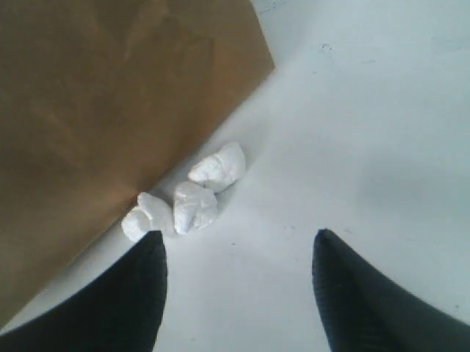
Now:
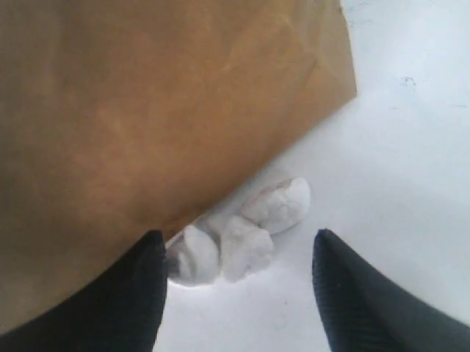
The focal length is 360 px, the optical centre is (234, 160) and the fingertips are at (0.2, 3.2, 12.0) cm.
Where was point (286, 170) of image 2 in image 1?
[224, 139]
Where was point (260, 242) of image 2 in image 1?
[206, 200]
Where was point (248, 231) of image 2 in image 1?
[195, 193]
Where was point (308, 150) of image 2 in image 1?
[242, 120]
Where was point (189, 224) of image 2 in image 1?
[142, 192]
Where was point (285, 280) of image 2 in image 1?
[230, 227]
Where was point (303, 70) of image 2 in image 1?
[204, 49]
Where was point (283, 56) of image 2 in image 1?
[175, 40]
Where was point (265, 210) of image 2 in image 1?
[208, 174]
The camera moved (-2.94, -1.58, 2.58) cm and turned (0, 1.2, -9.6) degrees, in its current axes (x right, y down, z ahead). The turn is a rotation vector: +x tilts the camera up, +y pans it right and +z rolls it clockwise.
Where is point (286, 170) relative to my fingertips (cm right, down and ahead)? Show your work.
In image 1: (224, 139)
Lens distortion: small
Corrected for the turn = (224, 139) rotated by (0, -1.2, 9.6) degrees = (220, 137)
Parallax in x = 220 - 286 = -66 px
Pixels from centre = 220 - 234 = -14 px
Depth = (focal length * move right - pixels from centre * move ahead) / parallax = (360 * (-2.94) - (-14) * 2.58) / (-66) = (-1058.4 - (-36.12)) / (-66) = -1022.28 / (-66) = 15.5 cm
Right of the camera = (x - centre x) * depth / focal length = (286 - 234) * 15.5 / 360 = 2.2 cm
Down from the camera = (y - centre y) * depth / focal length = (170 - 160) * 15.5 / 360 = 0.4 cm
From the fingertips = (right, down, depth) - fingertips = (2.2, 0.4, 15.5) - (0.2, 3.2, 12.0) = (2.0, -2.8, 3.5) cm
Between the fingers? no
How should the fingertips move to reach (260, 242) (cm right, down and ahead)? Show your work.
In image 1: (206, 200)
Lens distortion: small
Corrected for the turn = (206, 200) rotated by (0, -1.2, 9.6) degrees = (192, 194)
Parallax in x = 192 - 260 = -68 px
Pixels from centre = 192 - 234 = -42 px
Depth = (focal length * move right - pixels from centre * move ahead) / parallax = (360 * (-2.94) - (-42) * 2.58) / (-68) = (-1058.4 - (-108.36)) / (-68) = -950.04 / (-68) = 14.0 cm
Right of the camera = (x - centre x) * depth / focal length = (260 - 234) * 14.0 / 360 = 1.0 cm
Down from the camera = (y - centre y) * depth / focal length = (242 - 160) * 14.0 / 360 = 3.2 cm
From the fingertips = (right, down, depth) - fingertips = (1.0, 3.2, 14.0) - (0.2, 3.2, 12.0) = (0.8, 0.0, 2.0) cm
Between the fingers? no
